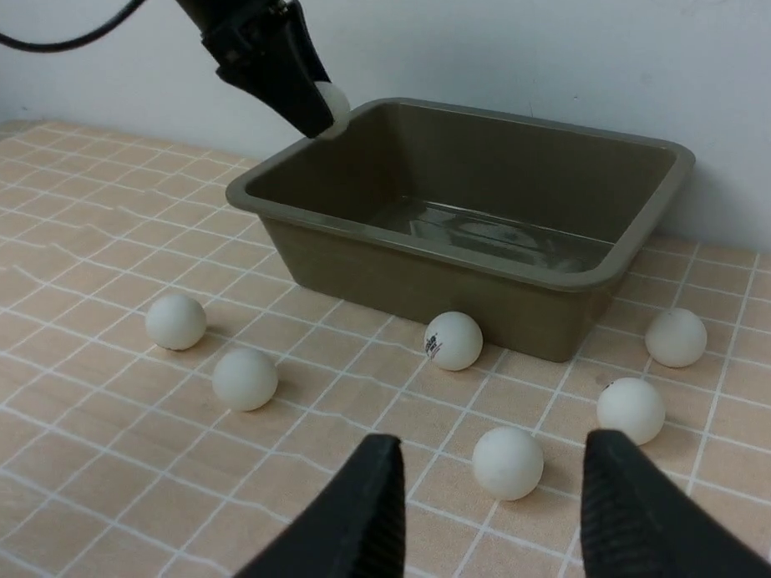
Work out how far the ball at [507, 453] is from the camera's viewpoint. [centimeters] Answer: 41.4 centimeters
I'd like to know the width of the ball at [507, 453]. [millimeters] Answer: 39 millimeters
